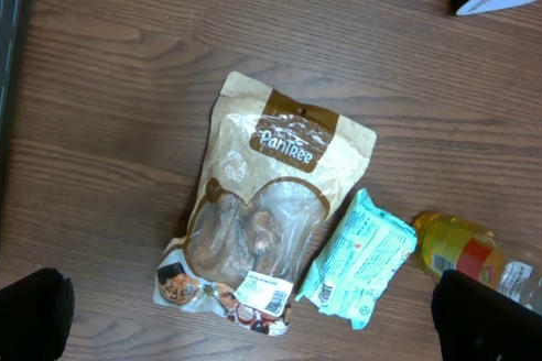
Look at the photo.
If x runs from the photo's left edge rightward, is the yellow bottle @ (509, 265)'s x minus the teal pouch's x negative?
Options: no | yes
no
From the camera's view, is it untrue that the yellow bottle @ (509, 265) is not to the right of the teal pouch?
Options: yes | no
yes
